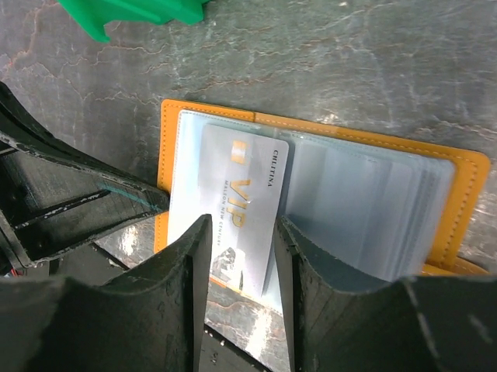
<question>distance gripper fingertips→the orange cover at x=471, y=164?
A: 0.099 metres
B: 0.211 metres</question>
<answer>A</answer>
